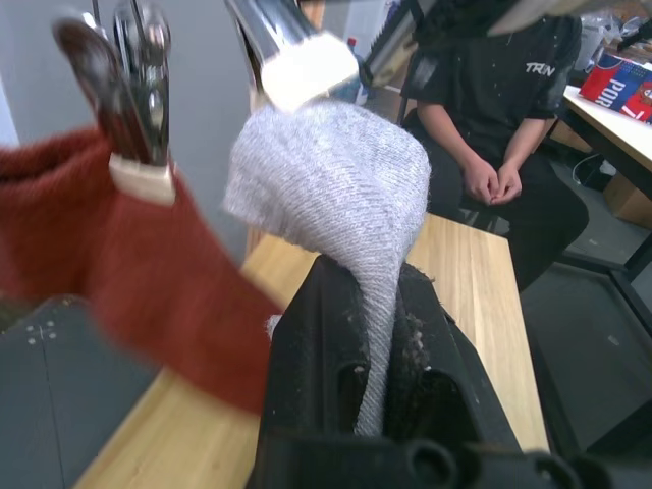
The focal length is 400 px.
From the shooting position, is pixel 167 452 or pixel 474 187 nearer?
pixel 167 452

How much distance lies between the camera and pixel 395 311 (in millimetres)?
70

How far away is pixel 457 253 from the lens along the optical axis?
0.513m

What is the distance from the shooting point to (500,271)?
0.486 m

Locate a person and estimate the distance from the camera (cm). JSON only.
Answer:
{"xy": [500, 122], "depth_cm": 96.0}

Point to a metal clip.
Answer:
(295, 62)

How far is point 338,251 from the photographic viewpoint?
0.074m

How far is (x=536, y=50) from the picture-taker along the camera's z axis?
923 mm

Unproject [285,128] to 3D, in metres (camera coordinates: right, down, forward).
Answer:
(-0.009, -0.026, 0.090)

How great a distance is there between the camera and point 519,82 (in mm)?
936

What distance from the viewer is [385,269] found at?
72mm

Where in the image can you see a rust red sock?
(132, 275)

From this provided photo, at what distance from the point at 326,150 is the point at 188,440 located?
26.7 cm

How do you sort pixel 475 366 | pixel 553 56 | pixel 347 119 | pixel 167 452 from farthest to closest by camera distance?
pixel 553 56 > pixel 167 452 > pixel 347 119 > pixel 475 366

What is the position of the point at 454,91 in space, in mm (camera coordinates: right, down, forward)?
(307, -365, 948)

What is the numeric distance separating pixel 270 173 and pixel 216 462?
0.253 meters

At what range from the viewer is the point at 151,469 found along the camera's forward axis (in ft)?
0.855

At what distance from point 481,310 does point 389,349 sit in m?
0.401

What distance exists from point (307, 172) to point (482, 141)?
1003mm

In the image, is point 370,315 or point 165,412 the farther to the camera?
point 165,412
